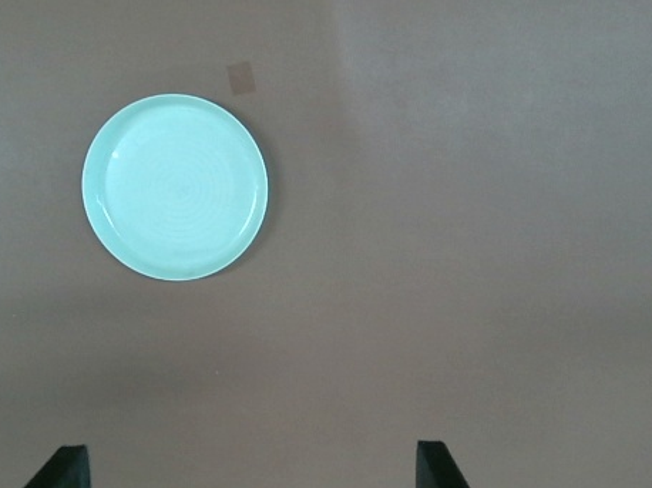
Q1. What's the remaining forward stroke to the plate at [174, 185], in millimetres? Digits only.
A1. 405

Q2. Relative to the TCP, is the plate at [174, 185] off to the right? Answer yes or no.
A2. No.

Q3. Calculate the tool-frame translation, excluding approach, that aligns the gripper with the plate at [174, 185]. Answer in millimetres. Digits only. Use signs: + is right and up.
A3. (-108, 88)

